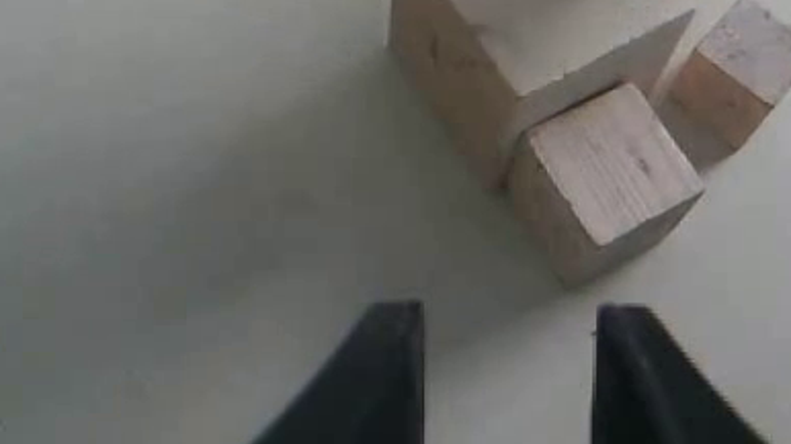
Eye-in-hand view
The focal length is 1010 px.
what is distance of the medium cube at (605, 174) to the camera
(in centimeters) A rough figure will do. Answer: 36
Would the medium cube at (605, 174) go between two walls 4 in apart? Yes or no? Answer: yes
